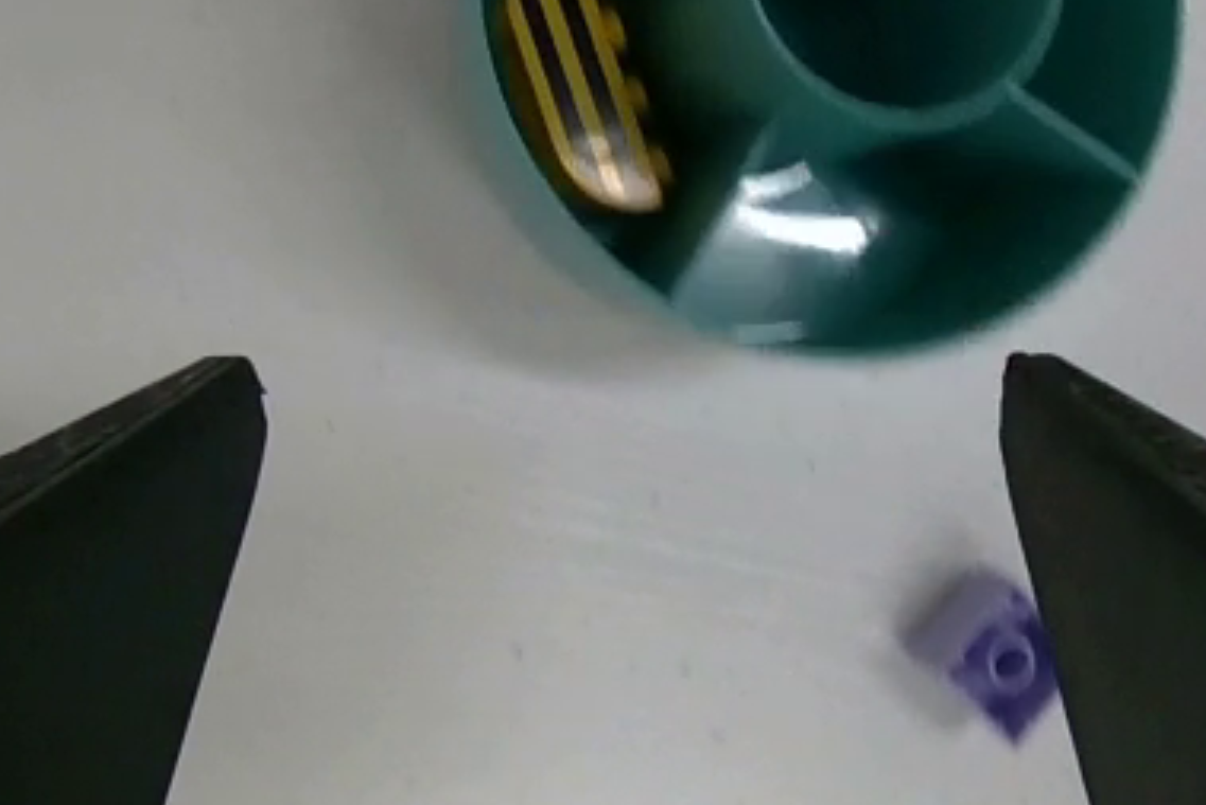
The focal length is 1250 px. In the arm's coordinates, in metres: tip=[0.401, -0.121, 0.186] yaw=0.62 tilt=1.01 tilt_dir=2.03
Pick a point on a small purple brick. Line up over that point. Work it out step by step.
Small purple brick: pixel (984, 641)
Spot straight below the gripper: (477, 377)
Error right in the image ≈ 0.132 m
Error up in the image ≈ -0.070 m
Image right, in the arm's axes = (cos(yaw), sin(yaw)) = (cos(0.62), sin(0.62)) = (0.814, 0.581)
Image up, in the arm's axes = (-sin(yaw), cos(yaw)) = (-0.581, 0.814)
Move = error right * image right + error up * image up = 0.132 * (0.814, 0.581) + (-0.070) * (-0.581, 0.814) = (0.148, 0.020) m
New position = tip + move = (0.401, -0.121) + (0.148, 0.020) = (0.549, -0.101) m
Length of the move = sqrt(0.148^2 + 0.020^2) = 0.149 m
Lined up before moving (within 0.02 m)? 0.149 >= 0.02, so no
